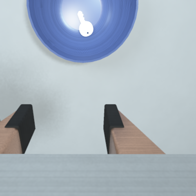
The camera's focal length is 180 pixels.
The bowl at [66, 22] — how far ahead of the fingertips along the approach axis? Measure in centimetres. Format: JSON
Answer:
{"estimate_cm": 23.3}
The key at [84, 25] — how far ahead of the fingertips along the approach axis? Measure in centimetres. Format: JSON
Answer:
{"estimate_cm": 23.1}
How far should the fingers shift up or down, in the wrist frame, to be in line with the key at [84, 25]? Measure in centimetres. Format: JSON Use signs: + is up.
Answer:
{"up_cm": 4.4}
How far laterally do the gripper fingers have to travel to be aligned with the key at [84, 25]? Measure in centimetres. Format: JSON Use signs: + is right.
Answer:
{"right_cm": 1.0}
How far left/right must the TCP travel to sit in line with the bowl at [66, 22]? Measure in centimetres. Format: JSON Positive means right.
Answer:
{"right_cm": -2.1}
